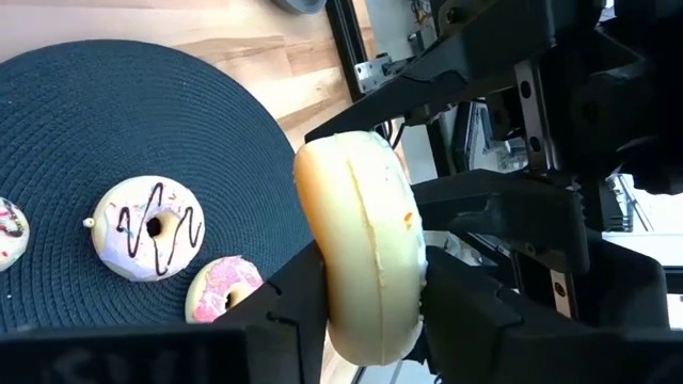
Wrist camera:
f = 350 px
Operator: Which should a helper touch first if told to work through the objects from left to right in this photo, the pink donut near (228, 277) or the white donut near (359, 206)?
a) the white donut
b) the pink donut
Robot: b) the pink donut
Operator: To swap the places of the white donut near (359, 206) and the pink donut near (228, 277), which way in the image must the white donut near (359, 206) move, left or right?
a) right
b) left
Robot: b) left
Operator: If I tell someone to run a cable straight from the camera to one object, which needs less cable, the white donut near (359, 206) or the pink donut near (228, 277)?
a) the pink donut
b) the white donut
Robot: b) the white donut
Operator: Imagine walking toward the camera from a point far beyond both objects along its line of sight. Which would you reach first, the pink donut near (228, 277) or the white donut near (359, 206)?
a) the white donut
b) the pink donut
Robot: b) the pink donut
